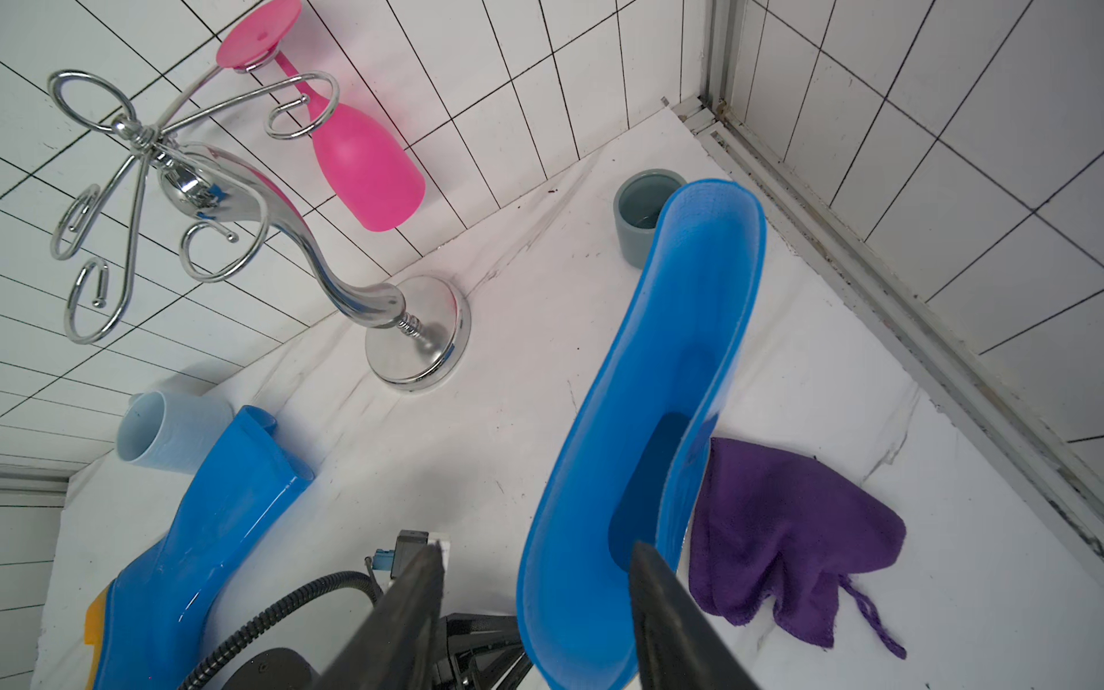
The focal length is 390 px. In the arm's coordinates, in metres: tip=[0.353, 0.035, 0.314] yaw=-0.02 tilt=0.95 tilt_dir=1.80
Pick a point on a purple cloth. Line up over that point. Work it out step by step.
Purple cloth: at (789, 525)
Going straight down, the gripper lands at: (654, 551)
Gap right in the image ≈ 0.103 m
Gap up in the image ≈ 0.018 m
Image right, in the arm's axes = (cos(yaw), sin(yaw)) = (cos(-0.02), sin(-0.02)) = (1.000, -0.020)
Image up, in the arm's axes = (-sin(yaw), cos(yaw)) = (0.020, 1.000)
Move = gap right × image right + gap up × image up = 0.103 × (1.000, -0.020) + 0.018 × (0.020, 1.000) = (0.103, 0.016) m
Goal = tip + move = (0.353, 0.035) + (0.103, 0.016) = (0.456, 0.051) m
Length of the move = √(0.103² + 0.016²) = 0.104 m
Already lined up (within 0.02 m)? 0.104 ≥ 0.02, so no
